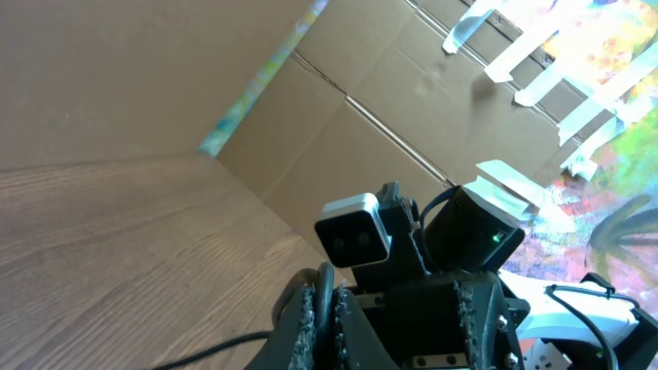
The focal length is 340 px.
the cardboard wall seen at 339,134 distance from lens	101 centimetres.
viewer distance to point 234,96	99 centimetres.
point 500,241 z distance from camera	26 centimetres.
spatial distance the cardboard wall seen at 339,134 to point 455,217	76 centimetres.
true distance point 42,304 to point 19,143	26 centimetres.
